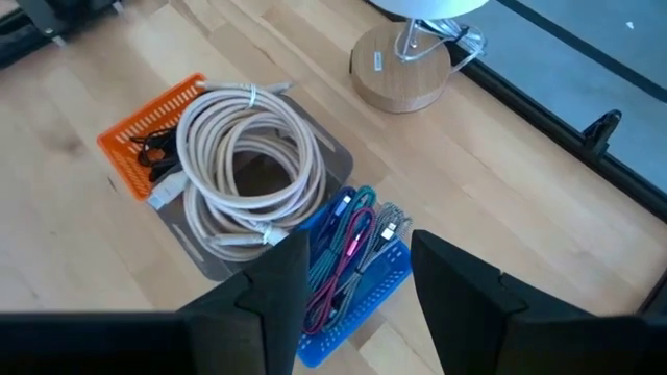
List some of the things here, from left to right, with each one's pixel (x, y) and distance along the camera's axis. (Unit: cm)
- black cable: [157, 152], 44.9 cm
- orange plastic basket: [165, 110], 44.5 cm
- coiled white cable: [227, 119], 34.4 cm
- teal cable: [322, 269], 36.7 cm
- blue cable: [322, 232], 37.5 cm
- pink cable: [325, 294], 36.3 cm
- gray plastic tray: [339, 161], 37.8 cm
- blue plastic basket: [388, 272], 37.6 cm
- table lamp: [406, 66], 47.1 cm
- coiled white cable: [470, 38], 49.1 cm

